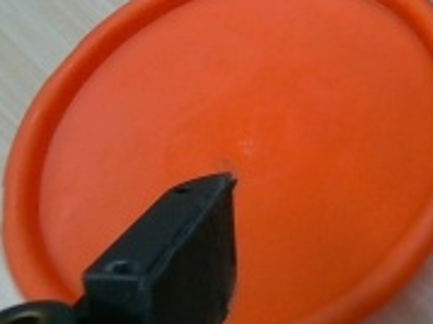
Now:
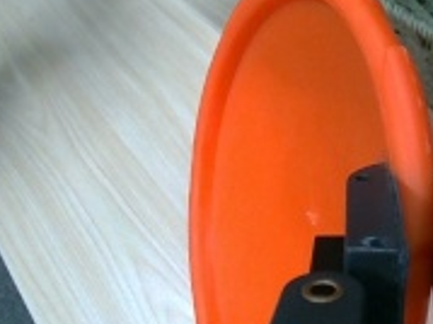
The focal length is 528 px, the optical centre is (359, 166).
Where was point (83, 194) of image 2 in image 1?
out of view
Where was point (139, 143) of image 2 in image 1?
out of view
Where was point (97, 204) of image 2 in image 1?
out of view
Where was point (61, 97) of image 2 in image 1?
out of view
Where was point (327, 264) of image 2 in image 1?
on the gripper
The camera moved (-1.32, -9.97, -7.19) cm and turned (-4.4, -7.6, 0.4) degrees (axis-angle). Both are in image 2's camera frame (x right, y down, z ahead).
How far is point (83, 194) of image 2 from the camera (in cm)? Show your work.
In image 1: out of view, so can't triangulate
Depth by eye ≈ 34.4 cm
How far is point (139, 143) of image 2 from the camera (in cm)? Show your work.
In image 1: out of view, so can't triangulate
Depth by eye ≈ 34.9 cm
